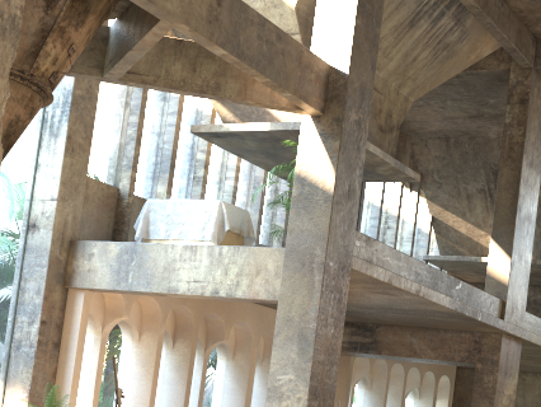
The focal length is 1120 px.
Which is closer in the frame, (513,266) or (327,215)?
(327,215)

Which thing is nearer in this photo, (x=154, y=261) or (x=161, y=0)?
(x=161, y=0)

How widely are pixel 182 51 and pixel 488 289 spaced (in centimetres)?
872

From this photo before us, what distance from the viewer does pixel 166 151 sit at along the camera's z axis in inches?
742

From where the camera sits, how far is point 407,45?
19403 millimetres

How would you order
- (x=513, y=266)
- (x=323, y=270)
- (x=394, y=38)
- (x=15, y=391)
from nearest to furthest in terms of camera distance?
(x=323, y=270), (x=15, y=391), (x=394, y=38), (x=513, y=266)

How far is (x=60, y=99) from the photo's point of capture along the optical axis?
55.6ft

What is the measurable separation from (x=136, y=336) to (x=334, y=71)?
6.14 meters

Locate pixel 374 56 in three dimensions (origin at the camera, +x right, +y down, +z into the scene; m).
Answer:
(1.37, -1.91, 15.08)

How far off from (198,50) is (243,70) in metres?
1.44

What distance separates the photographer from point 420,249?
28.0m

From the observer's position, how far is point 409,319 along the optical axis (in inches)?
787

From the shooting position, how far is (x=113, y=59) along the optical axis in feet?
45.2

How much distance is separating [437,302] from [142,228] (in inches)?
183

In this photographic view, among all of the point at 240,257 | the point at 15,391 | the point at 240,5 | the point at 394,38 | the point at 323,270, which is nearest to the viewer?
the point at 240,5

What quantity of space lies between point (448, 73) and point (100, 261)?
7916 millimetres

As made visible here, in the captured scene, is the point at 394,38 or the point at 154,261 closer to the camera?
the point at 154,261

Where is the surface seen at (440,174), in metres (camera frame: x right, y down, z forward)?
(4.09, -0.67, 27.22)

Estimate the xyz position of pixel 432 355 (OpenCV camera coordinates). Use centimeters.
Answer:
(304, 284, 2077)

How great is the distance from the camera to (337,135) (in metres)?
14.4

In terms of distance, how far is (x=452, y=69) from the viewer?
20788 mm

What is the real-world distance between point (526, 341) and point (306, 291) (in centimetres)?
845

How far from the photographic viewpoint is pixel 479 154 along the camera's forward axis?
26.4 m
